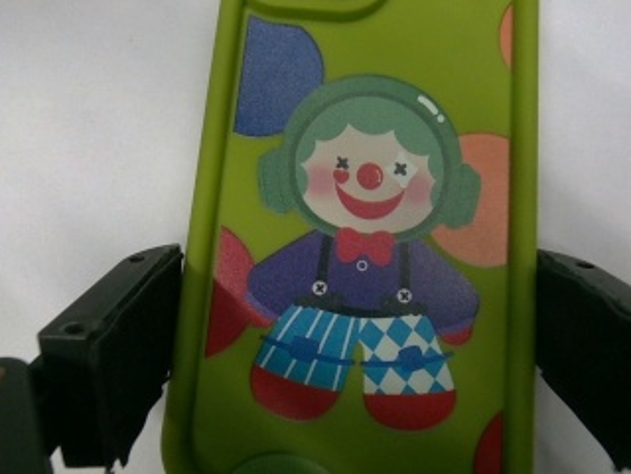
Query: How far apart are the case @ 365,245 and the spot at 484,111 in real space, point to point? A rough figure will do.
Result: ~36 millimetres
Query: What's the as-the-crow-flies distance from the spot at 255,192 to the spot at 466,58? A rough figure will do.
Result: ~51 millimetres
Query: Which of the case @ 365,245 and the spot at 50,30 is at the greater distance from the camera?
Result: the spot at 50,30
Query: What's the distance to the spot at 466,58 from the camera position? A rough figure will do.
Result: ~88 millimetres
